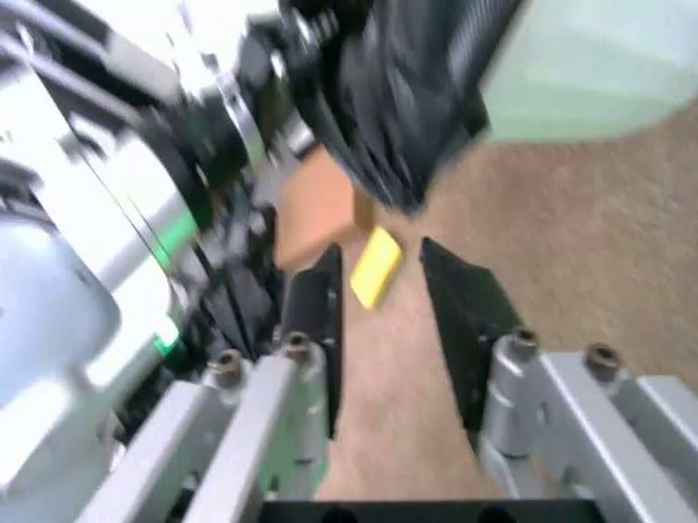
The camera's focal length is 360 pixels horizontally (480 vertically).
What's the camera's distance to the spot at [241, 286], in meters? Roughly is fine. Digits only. 0.96
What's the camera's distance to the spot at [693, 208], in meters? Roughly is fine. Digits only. 0.39
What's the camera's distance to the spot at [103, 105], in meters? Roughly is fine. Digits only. 1.11
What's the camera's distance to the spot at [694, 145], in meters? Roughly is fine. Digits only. 0.41
